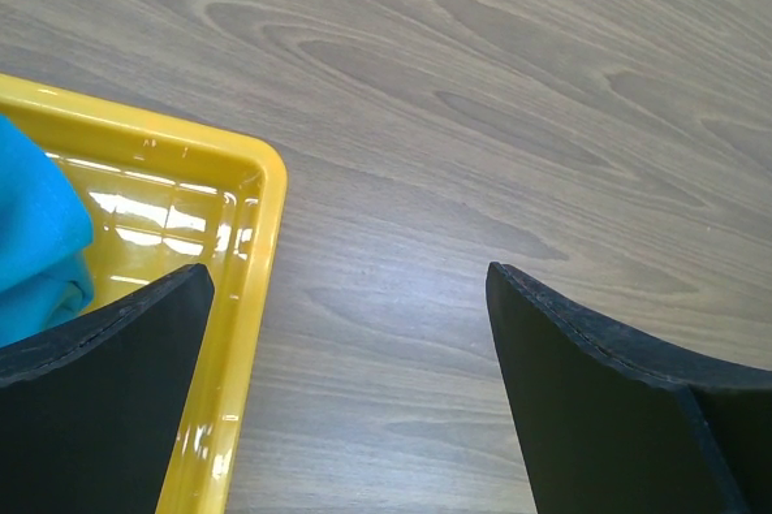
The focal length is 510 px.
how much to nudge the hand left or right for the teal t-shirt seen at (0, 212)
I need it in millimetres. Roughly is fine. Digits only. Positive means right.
-121

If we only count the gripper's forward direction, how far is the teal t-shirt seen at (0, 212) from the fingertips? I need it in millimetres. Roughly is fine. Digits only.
30

